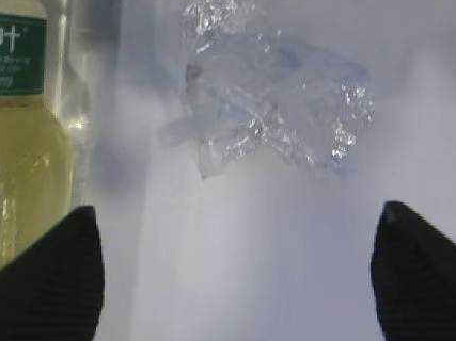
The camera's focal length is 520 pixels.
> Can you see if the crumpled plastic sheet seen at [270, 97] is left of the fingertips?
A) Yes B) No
B) No
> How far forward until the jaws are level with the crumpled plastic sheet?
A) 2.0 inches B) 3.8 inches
B) 3.8 inches
